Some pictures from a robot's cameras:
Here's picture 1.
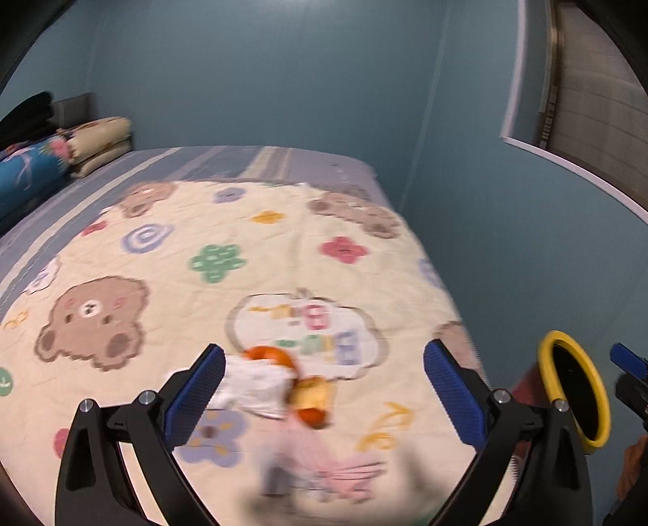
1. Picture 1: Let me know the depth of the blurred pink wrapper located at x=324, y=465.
17.1 cm
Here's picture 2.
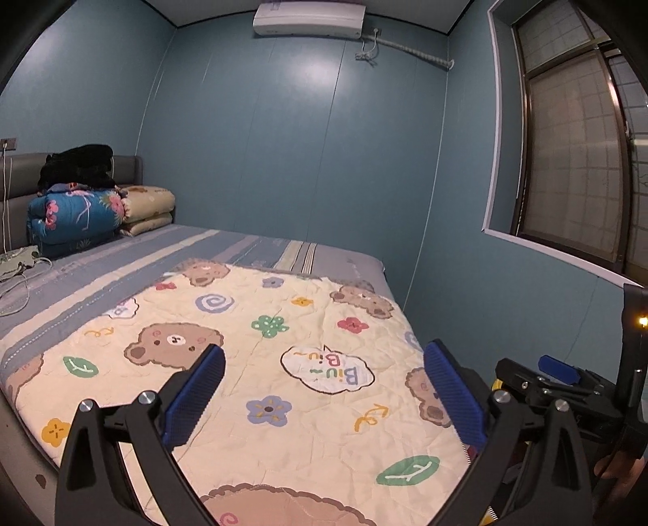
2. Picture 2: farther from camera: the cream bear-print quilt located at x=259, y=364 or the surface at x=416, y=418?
the cream bear-print quilt located at x=259, y=364
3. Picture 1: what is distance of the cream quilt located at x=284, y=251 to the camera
43.4 cm
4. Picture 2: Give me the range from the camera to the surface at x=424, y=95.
145.7 cm
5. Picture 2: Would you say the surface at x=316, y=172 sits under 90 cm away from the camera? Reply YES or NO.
NO
